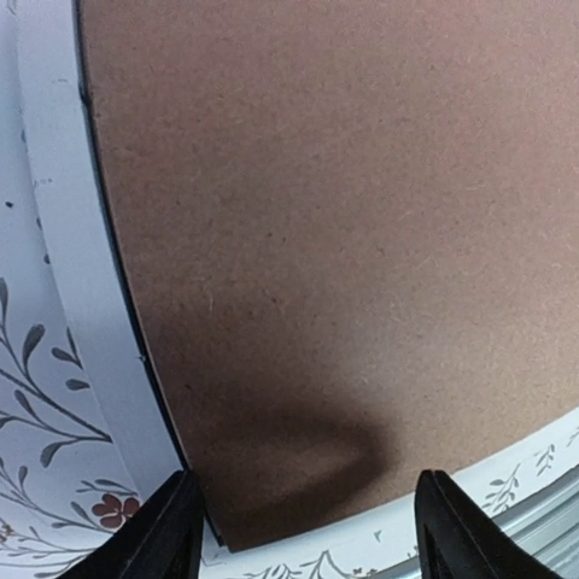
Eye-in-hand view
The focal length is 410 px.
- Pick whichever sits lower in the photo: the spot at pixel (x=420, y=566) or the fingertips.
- The spot at pixel (x=420, y=566)
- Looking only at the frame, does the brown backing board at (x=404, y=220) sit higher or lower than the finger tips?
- Higher
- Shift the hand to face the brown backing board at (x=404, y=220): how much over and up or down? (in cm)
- Right by 2.3 cm, up by 5.9 cm
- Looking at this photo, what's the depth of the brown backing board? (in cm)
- 9.8 cm
